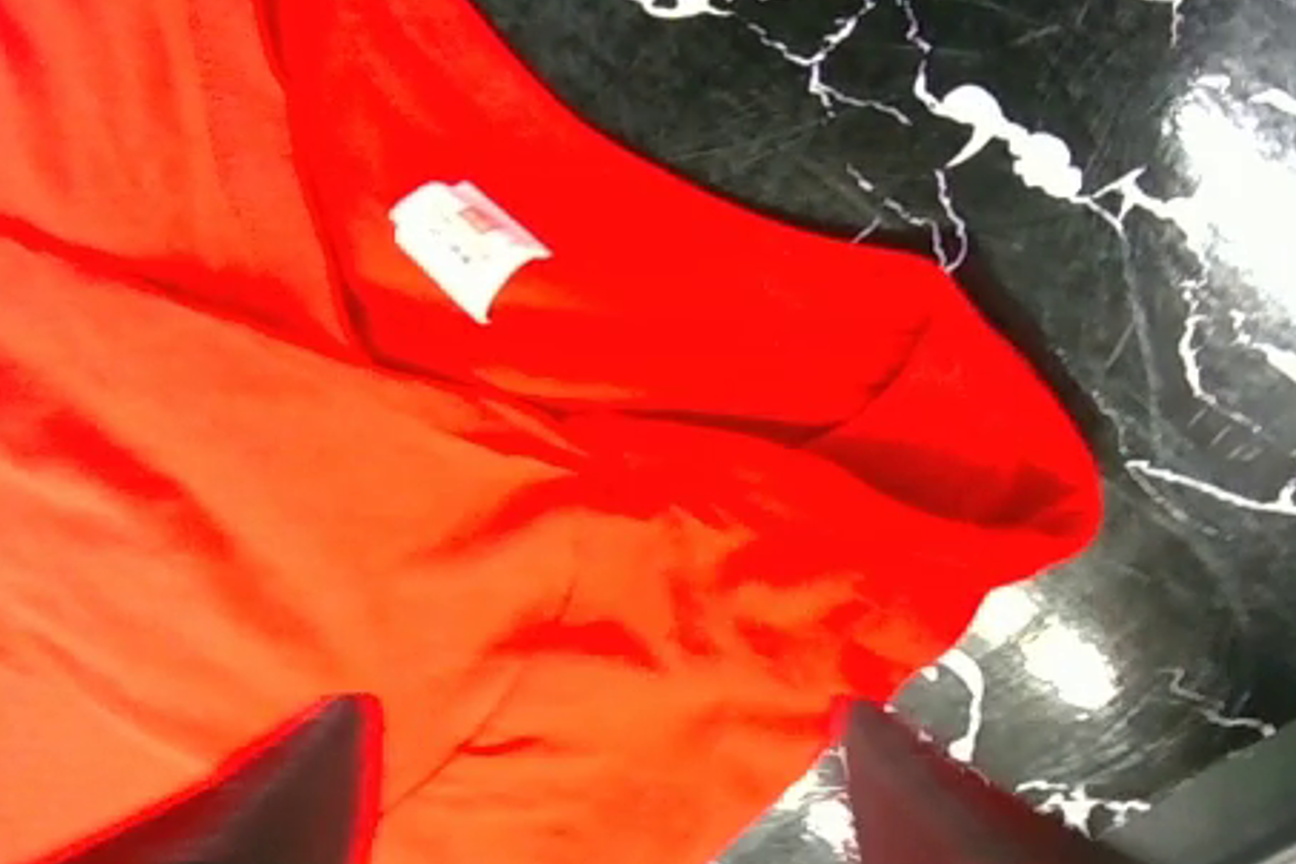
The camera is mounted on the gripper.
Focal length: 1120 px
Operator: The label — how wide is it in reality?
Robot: 26 mm
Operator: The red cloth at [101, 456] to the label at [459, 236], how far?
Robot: 138 mm
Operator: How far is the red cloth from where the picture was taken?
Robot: 311 mm
